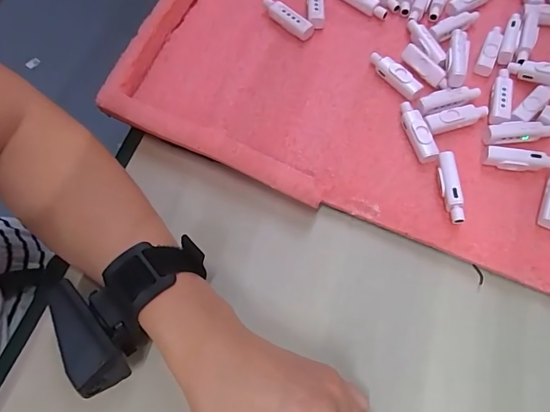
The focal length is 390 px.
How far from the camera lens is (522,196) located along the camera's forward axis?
0.29 m

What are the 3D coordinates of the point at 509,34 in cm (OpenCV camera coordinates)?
(22.0, -16.2, 34.6)

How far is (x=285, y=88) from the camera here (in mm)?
344

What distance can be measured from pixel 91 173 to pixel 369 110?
0.722 feet

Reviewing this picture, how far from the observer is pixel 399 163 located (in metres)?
0.31

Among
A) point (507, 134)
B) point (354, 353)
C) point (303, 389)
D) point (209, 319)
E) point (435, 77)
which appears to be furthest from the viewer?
point (435, 77)

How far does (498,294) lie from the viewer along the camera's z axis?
0.27 meters

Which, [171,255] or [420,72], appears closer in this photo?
[171,255]

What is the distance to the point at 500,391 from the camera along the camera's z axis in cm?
24.2

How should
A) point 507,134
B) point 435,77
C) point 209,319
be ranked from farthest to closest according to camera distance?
point 435,77 → point 507,134 → point 209,319

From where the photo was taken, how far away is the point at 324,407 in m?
0.20

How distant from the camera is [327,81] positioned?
1.123 ft

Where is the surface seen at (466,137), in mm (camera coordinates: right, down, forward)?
(163, -58, 315)

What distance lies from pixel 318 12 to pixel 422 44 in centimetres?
10.0

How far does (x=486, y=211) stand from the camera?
28.6 centimetres

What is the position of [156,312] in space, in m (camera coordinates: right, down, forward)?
(-0.068, 0.062, 0.233)

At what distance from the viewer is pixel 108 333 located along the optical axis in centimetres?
24.3

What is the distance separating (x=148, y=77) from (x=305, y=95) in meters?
0.14

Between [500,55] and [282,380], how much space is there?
330mm

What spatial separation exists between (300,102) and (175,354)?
0.722 ft

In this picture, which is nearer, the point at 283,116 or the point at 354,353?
the point at 354,353

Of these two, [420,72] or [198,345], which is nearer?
[198,345]
